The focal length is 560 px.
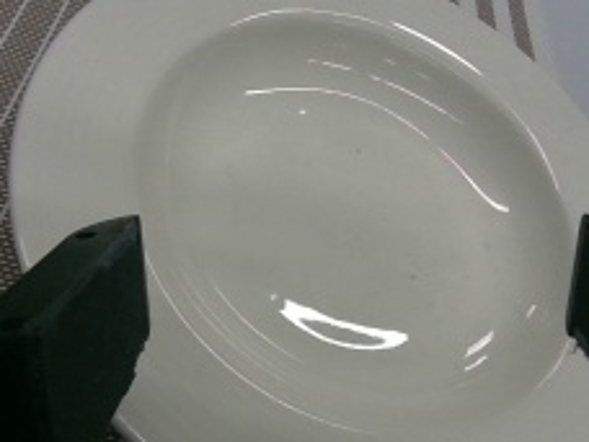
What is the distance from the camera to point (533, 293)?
195 millimetres

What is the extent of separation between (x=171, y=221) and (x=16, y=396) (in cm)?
10.6

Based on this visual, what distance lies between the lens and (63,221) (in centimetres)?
13.7

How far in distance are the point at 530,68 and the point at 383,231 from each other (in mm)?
101

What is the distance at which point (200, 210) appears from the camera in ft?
0.583

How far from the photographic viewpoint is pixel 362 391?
0.165m

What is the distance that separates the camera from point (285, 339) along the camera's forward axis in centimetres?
16.8

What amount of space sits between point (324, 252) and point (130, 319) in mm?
110

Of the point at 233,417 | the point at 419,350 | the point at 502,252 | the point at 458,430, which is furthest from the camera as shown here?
the point at 502,252

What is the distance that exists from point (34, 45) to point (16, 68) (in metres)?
0.013

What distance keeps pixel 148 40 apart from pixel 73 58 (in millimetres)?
27

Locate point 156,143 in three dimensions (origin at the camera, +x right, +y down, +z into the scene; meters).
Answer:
(-0.043, -0.024, 0.175)

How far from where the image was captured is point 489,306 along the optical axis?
19.5 centimetres

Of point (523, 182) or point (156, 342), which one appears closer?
point (156, 342)

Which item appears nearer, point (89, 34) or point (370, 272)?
point (89, 34)

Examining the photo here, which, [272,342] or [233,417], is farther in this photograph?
[272,342]

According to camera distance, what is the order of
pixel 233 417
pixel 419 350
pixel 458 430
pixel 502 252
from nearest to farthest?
pixel 233 417 → pixel 458 430 → pixel 419 350 → pixel 502 252

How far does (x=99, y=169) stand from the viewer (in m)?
0.152

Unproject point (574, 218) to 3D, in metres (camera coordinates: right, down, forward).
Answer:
(0.104, -0.001, 0.203)

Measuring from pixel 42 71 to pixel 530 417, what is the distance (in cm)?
16.8

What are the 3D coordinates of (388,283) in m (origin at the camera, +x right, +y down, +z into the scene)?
(0.032, 0.021, 0.192)

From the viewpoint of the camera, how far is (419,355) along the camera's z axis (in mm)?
178

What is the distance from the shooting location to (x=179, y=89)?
7.38 inches
